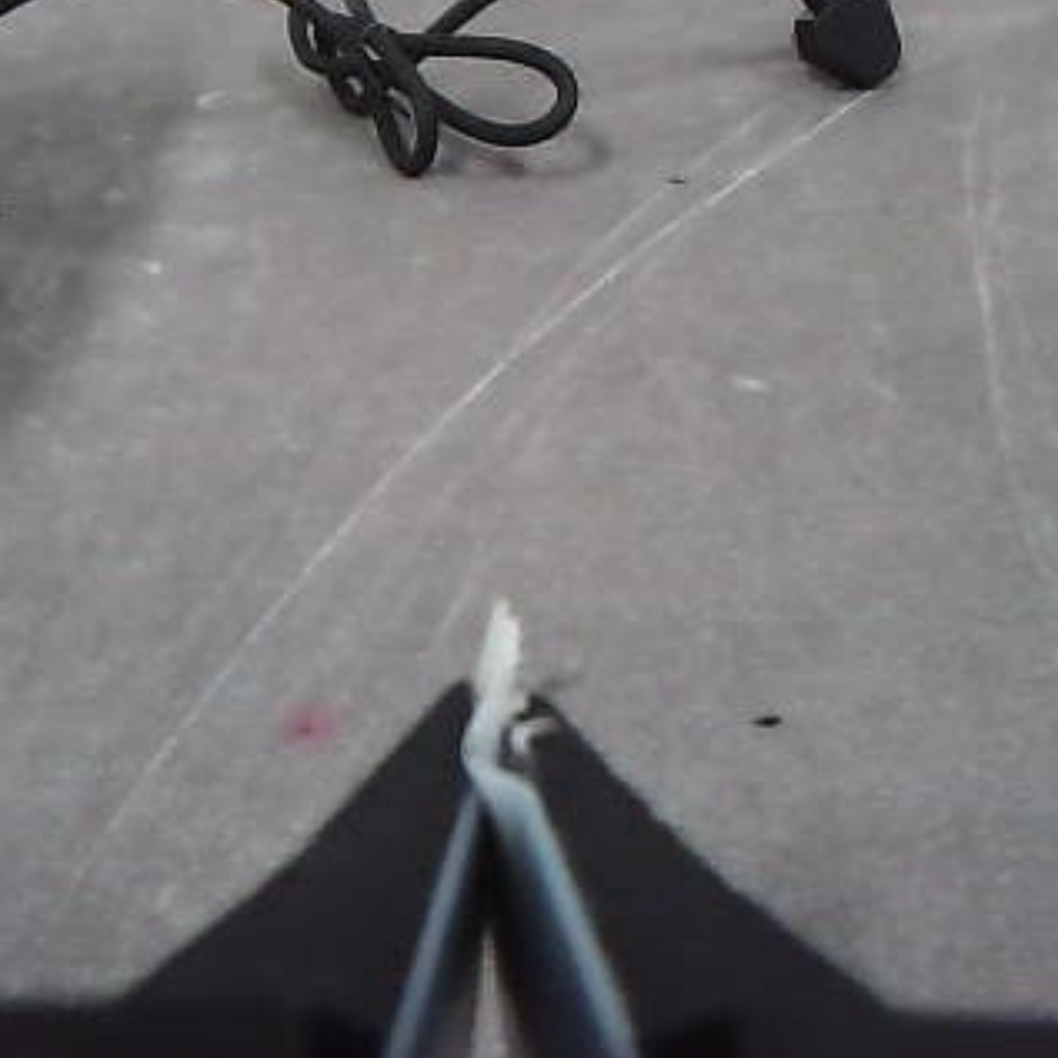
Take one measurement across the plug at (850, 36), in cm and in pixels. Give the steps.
True size: about 3.1 cm
Edges: (803, 53), (891, 23)
Apparent size = sqrt((891 - 803)^2 + (53 - 23)^2) = 93 px
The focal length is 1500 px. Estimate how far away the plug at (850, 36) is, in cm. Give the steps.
Depth = focal length * true size / apparent size = 1500 * 3.1 / 93 = 50.0 cm
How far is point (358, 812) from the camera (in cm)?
10.1
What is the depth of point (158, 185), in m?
0.501
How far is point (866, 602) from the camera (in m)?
0.311
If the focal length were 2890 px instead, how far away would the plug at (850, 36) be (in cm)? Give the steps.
Depth = focal length * true size / apparent size = 2890 * 3.1 / 93 = 96.3 cm
